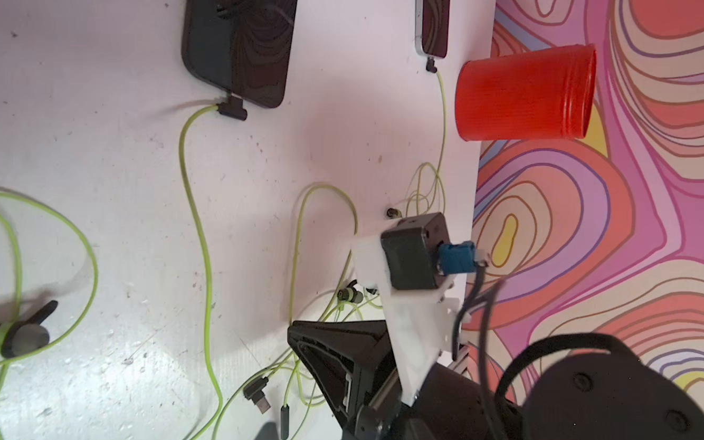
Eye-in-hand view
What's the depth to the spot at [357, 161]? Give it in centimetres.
33.9 centimetres.
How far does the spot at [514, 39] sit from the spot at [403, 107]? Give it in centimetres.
36.9 centimetres.
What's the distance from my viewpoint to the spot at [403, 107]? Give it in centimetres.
39.7 centimetres.
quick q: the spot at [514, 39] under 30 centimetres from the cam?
Nope.
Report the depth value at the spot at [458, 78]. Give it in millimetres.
507 millimetres.
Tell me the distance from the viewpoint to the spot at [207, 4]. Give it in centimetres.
20.3 centimetres.
